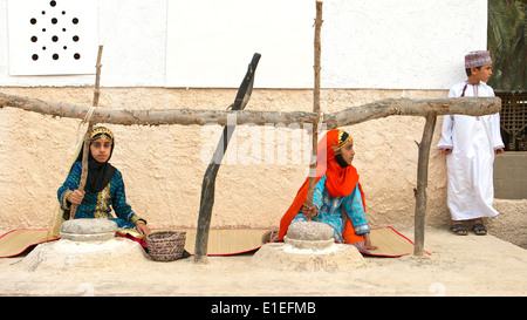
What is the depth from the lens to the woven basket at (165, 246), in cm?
385.7
